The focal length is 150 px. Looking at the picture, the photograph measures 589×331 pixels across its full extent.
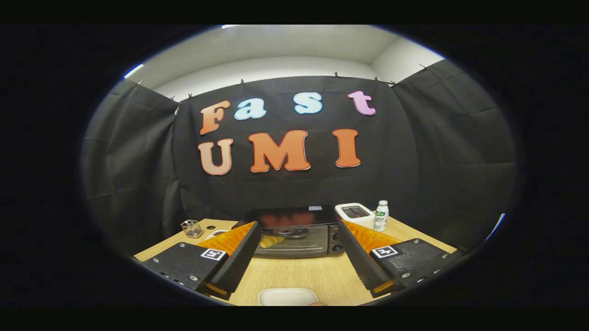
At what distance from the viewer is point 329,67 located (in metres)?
1.09

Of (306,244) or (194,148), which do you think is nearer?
(306,244)

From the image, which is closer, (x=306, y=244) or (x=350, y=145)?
(x=306, y=244)

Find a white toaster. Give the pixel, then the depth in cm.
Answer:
(355, 214), 57.0 cm

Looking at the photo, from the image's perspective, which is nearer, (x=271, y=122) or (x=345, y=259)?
(x=345, y=259)

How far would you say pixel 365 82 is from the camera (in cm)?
89.2

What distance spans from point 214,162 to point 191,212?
521 mm

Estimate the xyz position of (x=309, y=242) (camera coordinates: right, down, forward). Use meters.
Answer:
(0.043, 0.282, 0.470)

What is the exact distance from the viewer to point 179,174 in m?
0.91

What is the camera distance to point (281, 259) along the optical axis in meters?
0.48

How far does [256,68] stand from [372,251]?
1644mm

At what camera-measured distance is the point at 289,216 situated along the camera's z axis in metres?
0.55

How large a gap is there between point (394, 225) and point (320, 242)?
524 mm

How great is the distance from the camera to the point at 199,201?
961 mm

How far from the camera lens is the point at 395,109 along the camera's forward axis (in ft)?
2.86

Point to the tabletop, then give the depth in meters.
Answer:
(294, 276), 0.379 meters

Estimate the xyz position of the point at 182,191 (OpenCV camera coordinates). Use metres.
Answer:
(-0.908, 0.183, 0.920)

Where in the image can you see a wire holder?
(192, 228)

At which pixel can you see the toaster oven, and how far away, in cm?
(294,232), 43.9 cm

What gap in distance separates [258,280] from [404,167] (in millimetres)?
1133

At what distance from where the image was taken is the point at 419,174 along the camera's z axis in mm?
853
